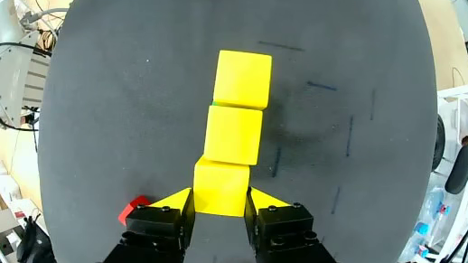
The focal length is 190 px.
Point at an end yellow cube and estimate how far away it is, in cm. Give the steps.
Position in the image: (221, 183)
Edge pixels: (193, 183), (246, 190)
Apparent size = √((246 − 193)² + (190 − 183)²) = 53 px
True size ≈ 3.0 cm
Distance from the camera = focal length × true size ÷ apparent size = 190 × 3.0 ÷ 53 = 10.8 cm
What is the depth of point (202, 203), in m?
0.104
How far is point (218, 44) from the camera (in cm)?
19.4
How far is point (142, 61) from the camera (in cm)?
20.0
